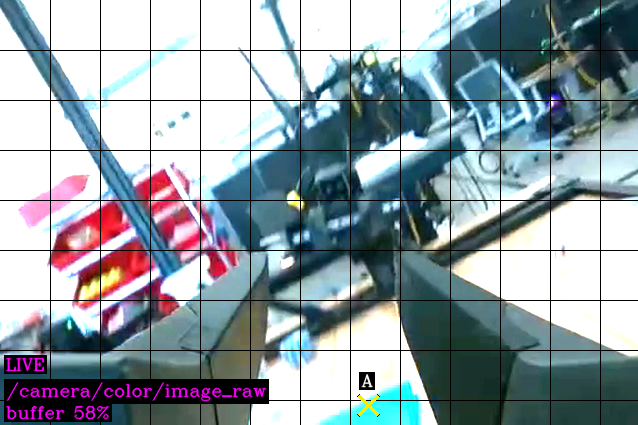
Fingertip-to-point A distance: 422 millimeters.
